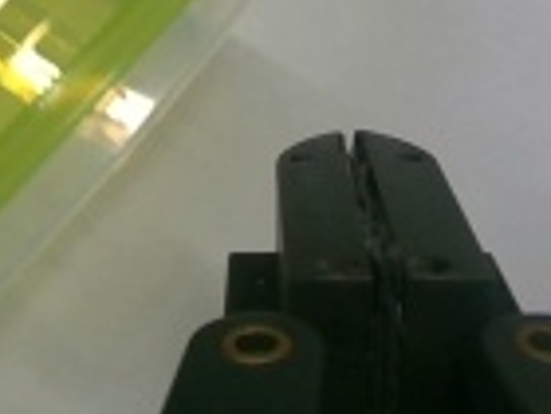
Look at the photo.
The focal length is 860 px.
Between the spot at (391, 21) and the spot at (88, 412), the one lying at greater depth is the spot at (391, 21).
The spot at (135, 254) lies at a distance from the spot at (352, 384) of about 3 inches.
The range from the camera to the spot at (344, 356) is 3 inches.
